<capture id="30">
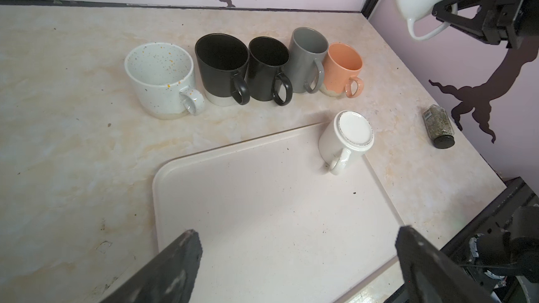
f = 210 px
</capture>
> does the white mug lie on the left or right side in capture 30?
left
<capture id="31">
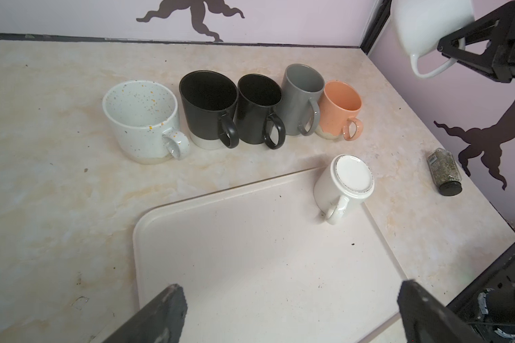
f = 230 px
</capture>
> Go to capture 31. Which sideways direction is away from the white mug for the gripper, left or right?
right
